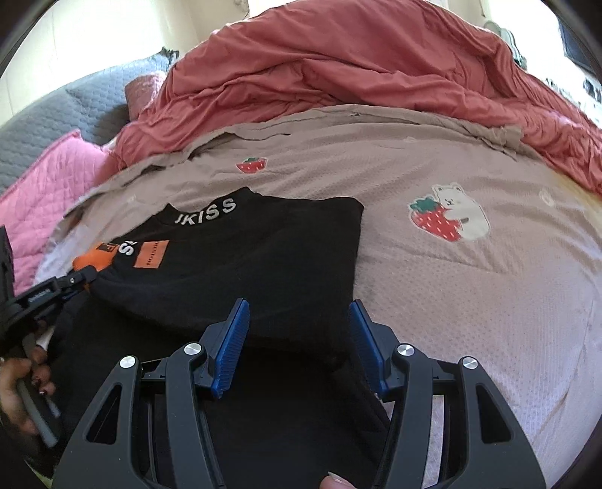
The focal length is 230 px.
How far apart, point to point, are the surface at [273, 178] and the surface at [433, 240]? about 23.0 centimeters
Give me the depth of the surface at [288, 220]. about 23.4 centimeters
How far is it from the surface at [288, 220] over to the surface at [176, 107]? about 52.2 centimeters
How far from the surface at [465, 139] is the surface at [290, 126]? about 35.9 centimeters
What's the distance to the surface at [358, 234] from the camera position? about 20.9 centimeters
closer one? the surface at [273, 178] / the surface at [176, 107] the surface at [273, 178]
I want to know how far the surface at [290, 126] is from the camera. about 43.2 centimeters
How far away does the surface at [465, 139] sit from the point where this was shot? about 32.3 centimeters
